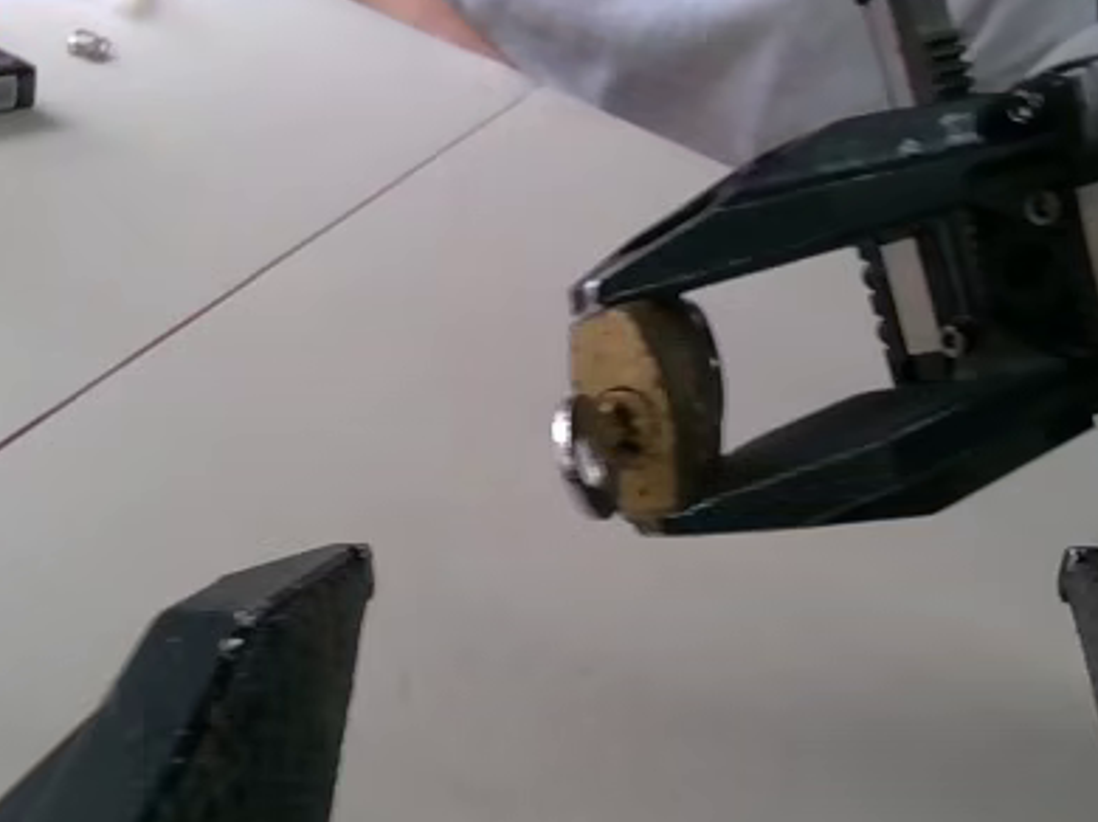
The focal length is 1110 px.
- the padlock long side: 2.7 cm.
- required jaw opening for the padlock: 1.9 cm.
